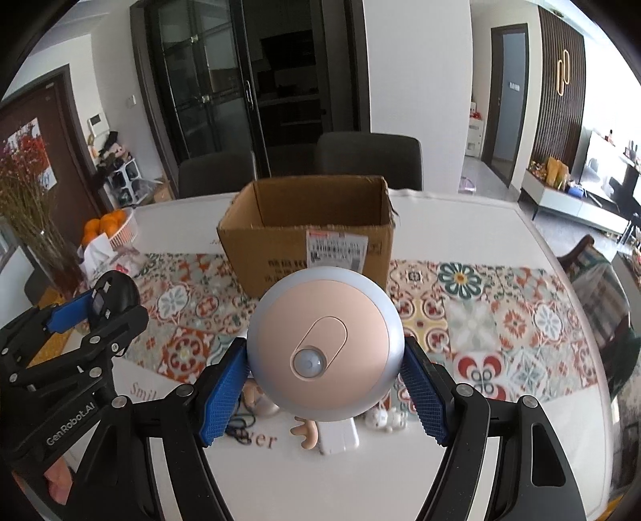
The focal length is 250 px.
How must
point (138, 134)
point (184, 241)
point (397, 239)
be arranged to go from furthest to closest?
point (138, 134) → point (184, 241) → point (397, 239)

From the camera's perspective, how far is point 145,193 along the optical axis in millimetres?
1541

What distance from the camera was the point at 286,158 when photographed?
291.5cm

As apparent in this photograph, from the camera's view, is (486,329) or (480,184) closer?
(486,329)

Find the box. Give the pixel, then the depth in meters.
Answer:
(309, 237), 0.300 meters

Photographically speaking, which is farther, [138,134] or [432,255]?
[138,134]

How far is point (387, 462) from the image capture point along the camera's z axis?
0.228 meters

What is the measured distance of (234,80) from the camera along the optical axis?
117.3 centimetres

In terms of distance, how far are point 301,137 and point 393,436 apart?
3.595 m

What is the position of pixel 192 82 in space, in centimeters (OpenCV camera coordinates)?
(-92.9, -136.9, 115.2)

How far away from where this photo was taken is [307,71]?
2.497m

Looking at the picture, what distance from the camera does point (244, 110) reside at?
1.336 meters

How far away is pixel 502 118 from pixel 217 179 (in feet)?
12.136

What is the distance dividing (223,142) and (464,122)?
164.5cm

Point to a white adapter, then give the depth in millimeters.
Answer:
[339,435], 236 millimeters

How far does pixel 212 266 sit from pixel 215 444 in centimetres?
36.1

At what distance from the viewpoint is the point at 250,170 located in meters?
0.744

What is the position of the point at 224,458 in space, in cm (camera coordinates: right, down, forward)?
(-12.9, 23.8, 23.9)

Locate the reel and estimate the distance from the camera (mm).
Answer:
[114, 297], 116 mm

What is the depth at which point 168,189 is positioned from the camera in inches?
66.04
